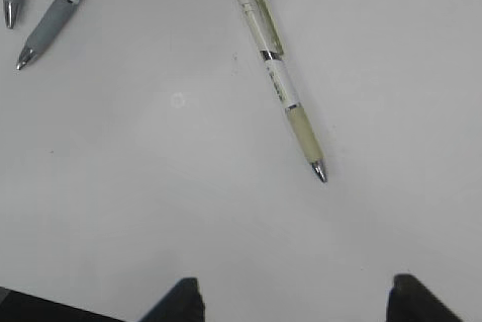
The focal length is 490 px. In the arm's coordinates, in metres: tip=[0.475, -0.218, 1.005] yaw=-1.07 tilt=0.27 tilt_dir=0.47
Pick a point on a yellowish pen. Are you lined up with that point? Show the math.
Yellowish pen: pixel (278, 73)
Spot straight below the gripper: (284, 173)
Error right in the image ≈ -0.003 m
Error up in the image ≈ 0.067 m
Image right, in the arm's axes = (cos(yaw), sin(yaw)) = (cos(-1.07), sin(-1.07)) = (0.480, -0.877)
Image up, in the arm's axes = (-sin(yaw), cos(yaw)) = (0.877, 0.480)
Move = error right · image right + error up · image up = -0.003 · (0.480, -0.877) + 0.067 · (0.877, 0.480) = (0.057, 0.035) m
Target = tip + move = (0.475, -0.218) + (0.057, 0.035) = (0.532, -0.183) m
Length of the move = √(0.057² + 0.035²) = 0.067 m
Lined up (within 0.02 m)? 0.067 ≥ 0.02, so no
